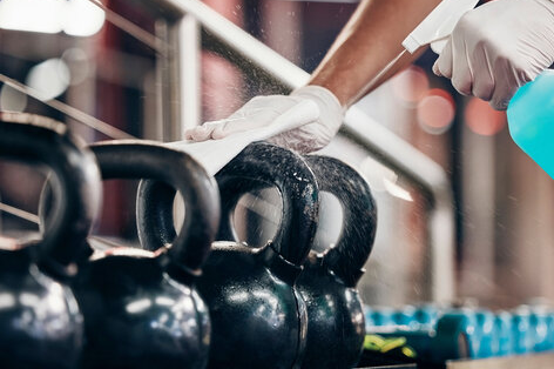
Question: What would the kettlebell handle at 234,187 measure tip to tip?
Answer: 0.6 feet.

